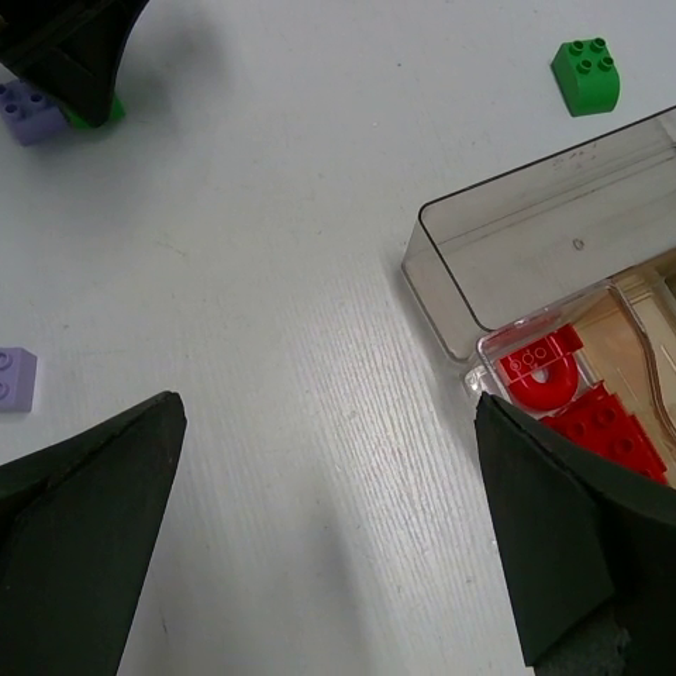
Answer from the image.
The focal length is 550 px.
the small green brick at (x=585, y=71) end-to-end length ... 53 mm
